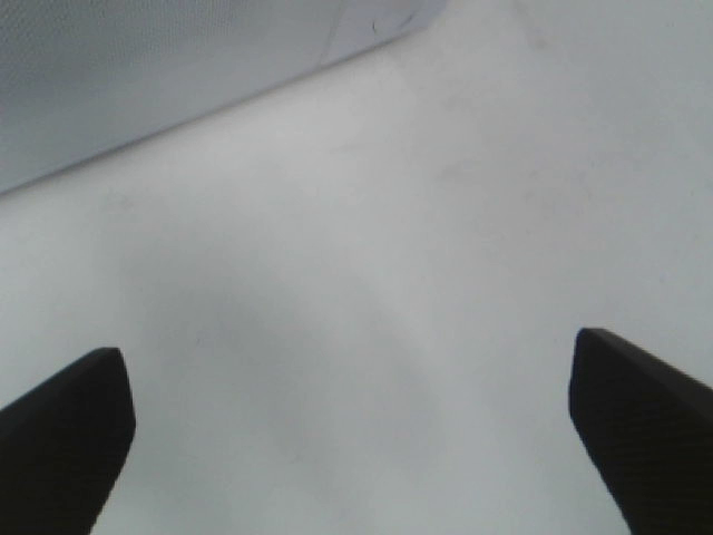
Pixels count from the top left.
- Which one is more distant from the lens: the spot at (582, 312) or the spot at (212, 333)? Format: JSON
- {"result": "spot at (582, 312)"}
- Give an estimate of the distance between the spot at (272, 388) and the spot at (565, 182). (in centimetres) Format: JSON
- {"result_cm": 23.2}
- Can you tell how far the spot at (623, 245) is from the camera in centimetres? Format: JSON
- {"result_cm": 36.6}
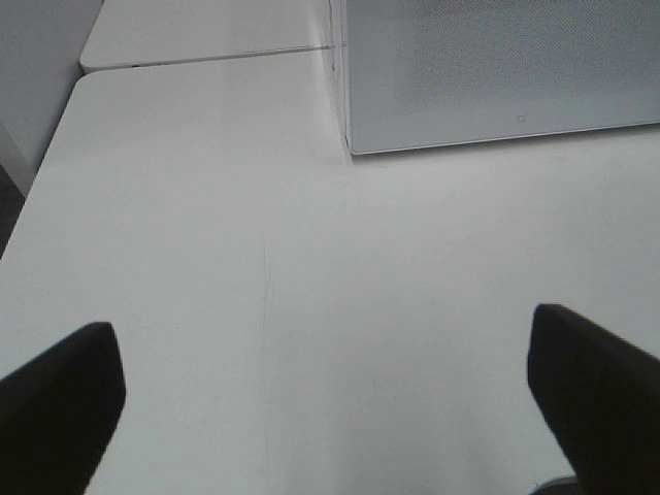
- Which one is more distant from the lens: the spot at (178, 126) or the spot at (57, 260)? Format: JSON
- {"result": "spot at (178, 126)"}
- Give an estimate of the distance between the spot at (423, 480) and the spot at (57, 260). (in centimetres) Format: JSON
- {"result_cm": 38.0}
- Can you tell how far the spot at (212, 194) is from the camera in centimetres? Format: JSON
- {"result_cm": 53.9}
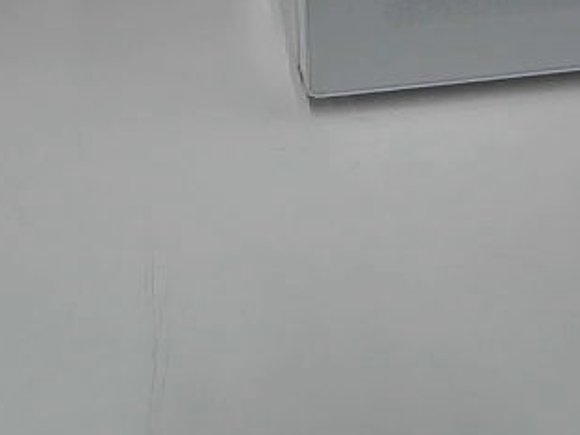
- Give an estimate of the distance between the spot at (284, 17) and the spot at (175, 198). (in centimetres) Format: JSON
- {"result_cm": 15.6}
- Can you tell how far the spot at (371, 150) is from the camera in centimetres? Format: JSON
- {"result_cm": 50.4}
